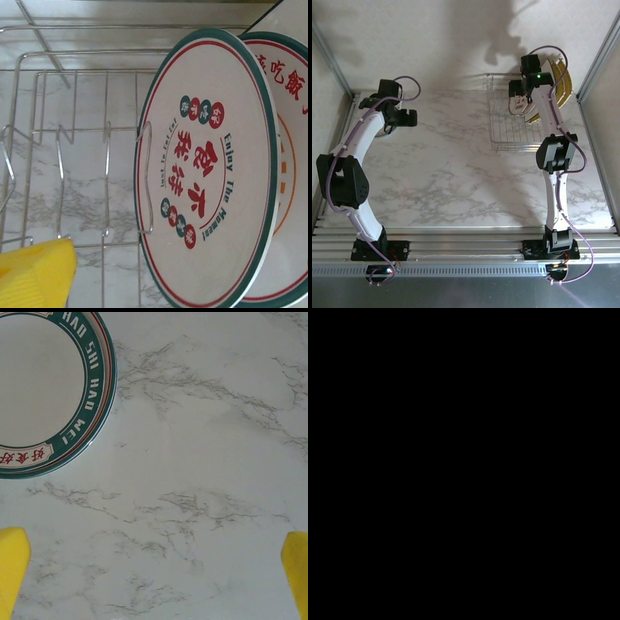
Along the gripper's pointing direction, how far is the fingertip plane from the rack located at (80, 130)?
186 mm forward.
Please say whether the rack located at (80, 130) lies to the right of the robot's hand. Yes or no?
no
